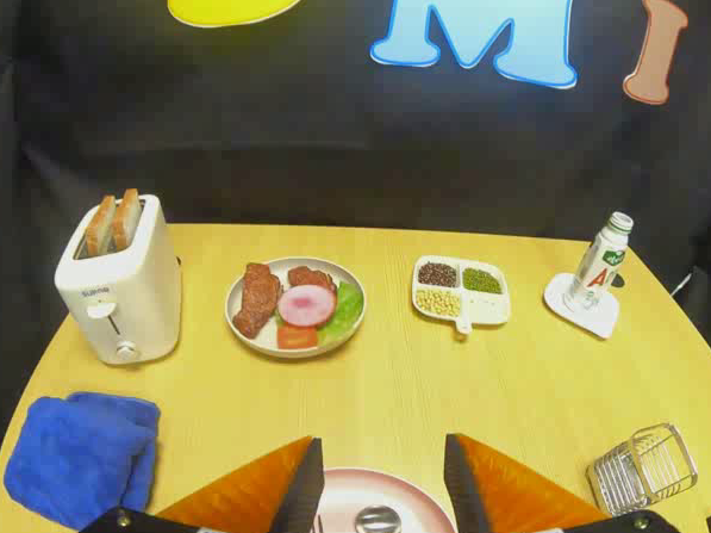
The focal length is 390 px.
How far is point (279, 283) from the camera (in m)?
0.59
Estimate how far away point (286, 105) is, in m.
0.58
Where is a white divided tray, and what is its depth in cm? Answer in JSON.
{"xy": [486, 308], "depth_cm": 61.4}
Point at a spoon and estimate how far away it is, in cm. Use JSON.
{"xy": [380, 526], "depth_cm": 32.2}
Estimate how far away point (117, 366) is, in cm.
43.7
